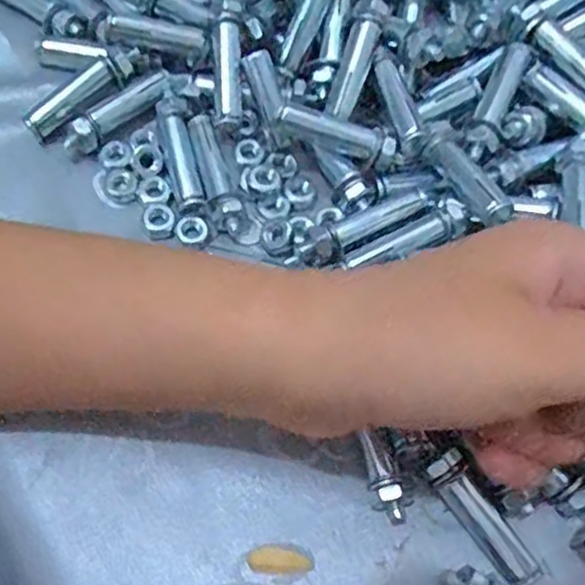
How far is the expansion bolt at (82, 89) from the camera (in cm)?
28.6
